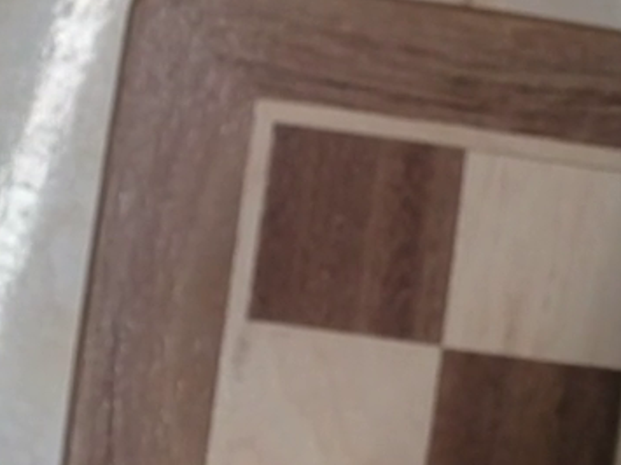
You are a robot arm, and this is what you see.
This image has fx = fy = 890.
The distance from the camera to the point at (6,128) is 16 cm.
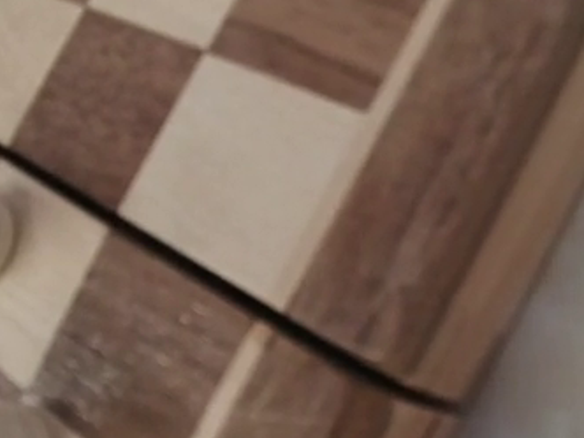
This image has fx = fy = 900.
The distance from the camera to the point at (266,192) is 12 cm.
